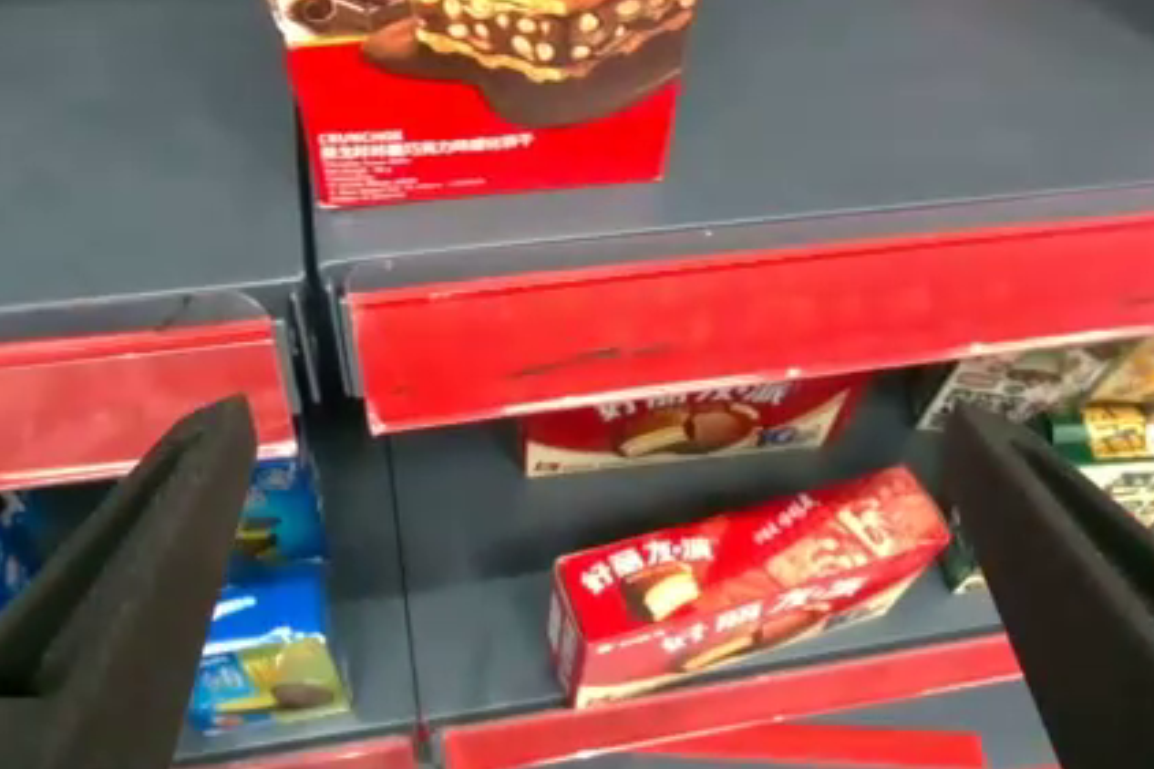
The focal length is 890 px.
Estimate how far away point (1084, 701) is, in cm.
9.2
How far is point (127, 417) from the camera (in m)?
0.22
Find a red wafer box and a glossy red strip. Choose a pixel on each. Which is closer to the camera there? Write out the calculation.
Red wafer box: at (682, 597), depth ≈ 47.7 cm
Glossy red strip: at (633, 329), depth ≈ 23.3 cm
Comparison: 23.3 < 47.7
Closer: glossy red strip
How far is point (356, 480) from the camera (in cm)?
62.2
